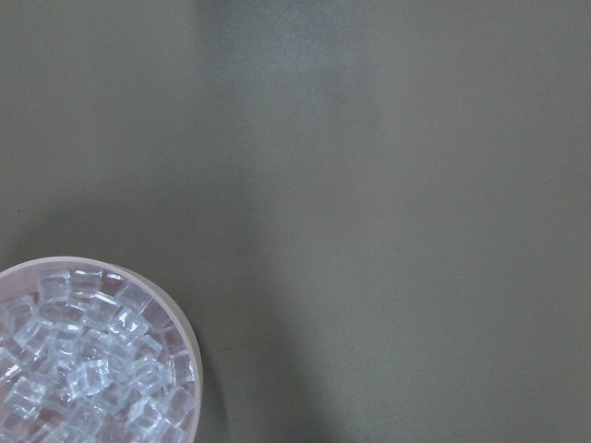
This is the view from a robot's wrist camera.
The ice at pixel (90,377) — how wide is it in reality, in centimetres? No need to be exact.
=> 3 centimetres
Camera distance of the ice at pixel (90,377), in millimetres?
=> 336 millimetres
